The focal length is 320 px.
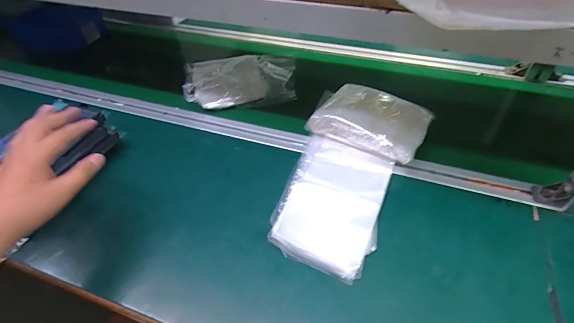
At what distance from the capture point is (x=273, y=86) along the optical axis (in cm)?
58.6

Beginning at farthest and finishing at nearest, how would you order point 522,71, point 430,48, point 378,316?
1. point 430,48
2. point 522,71
3. point 378,316

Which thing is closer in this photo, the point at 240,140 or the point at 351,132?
the point at 351,132

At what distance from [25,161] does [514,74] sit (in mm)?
826

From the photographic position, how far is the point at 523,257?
378 millimetres

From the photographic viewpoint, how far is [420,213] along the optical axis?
426mm

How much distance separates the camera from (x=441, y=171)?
481 millimetres

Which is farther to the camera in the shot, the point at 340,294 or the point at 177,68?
the point at 177,68

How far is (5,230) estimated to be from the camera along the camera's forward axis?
0.299 metres

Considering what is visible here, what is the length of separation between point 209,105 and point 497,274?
1.649 ft

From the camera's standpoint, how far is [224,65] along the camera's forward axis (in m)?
0.644

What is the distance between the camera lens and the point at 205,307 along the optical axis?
36.7cm

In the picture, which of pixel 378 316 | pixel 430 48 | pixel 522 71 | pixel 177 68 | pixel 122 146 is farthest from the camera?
pixel 177 68

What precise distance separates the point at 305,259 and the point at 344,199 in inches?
4.04

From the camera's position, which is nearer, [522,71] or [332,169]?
[332,169]

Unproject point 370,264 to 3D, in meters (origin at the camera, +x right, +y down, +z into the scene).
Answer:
(0.098, 0.121, 0.372)

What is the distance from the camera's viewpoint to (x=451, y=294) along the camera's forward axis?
351 millimetres

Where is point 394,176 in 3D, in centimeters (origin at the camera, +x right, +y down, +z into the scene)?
(15.8, 2.1, 46.5)

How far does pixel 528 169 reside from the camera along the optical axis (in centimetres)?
53.6

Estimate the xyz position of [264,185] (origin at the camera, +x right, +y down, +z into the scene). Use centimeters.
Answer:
(-3.3, 3.5, 46.3)

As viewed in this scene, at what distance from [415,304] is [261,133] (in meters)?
0.350

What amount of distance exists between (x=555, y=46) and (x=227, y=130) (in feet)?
1.526

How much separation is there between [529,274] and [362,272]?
0.191 metres
